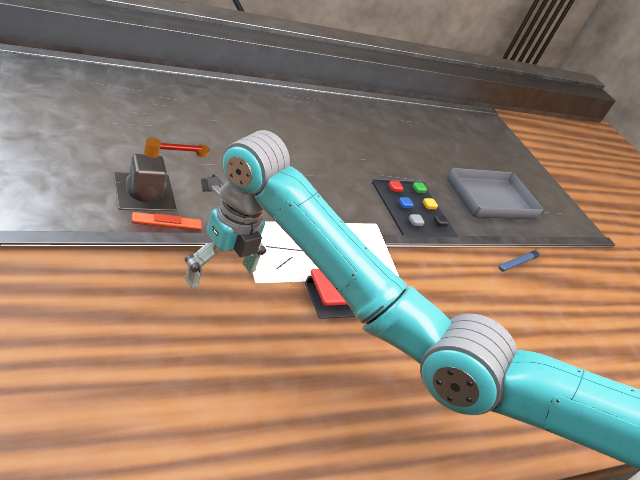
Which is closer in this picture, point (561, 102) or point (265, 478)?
point (265, 478)

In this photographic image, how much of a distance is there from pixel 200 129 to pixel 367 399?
0.758m

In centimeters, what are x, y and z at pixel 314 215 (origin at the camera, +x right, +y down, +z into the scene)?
(-0.7, -3.3, 80.7)

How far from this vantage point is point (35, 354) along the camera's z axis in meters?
0.880

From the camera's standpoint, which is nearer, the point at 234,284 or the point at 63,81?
the point at 234,284

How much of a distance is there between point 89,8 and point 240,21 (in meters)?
0.395

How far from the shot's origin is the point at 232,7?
2.612 meters

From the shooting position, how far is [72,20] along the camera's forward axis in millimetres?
1443

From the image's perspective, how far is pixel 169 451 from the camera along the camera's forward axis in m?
0.838

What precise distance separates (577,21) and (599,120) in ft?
4.076

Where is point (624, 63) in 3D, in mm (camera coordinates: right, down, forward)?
(1549, -898, 3085)

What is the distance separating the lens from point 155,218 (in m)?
1.136

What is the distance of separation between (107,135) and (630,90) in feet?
8.949

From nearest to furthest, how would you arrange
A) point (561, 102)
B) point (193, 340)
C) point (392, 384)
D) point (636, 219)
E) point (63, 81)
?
point (193, 340) → point (392, 384) → point (63, 81) → point (636, 219) → point (561, 102)

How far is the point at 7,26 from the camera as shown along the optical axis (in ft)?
4.614

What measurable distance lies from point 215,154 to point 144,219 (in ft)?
0.982

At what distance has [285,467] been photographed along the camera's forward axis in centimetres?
87.6

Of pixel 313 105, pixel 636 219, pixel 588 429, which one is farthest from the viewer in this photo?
pixel 636 219

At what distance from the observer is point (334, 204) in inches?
54.19

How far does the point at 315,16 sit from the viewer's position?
2767 mm

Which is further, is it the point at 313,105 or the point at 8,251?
the point at 313,105

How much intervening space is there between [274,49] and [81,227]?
2.720 feet

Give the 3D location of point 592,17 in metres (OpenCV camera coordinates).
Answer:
(1.464, -1.196, 3.259)
